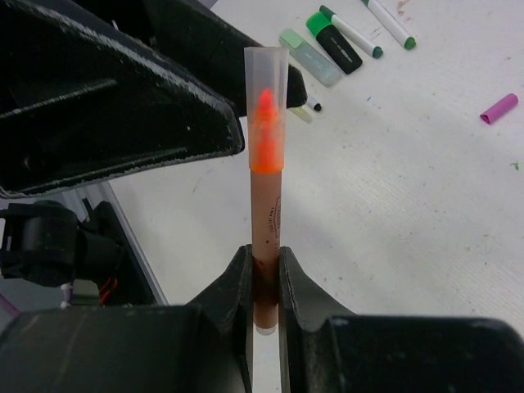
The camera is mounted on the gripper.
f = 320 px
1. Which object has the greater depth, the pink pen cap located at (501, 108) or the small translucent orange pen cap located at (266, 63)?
the pink pen cap
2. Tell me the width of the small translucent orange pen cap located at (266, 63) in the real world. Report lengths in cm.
approx. 1.1 cm
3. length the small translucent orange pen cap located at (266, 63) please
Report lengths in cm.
approx. 3.7 cm
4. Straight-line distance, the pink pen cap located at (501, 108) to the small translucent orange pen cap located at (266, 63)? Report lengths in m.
approx. 0.304 m
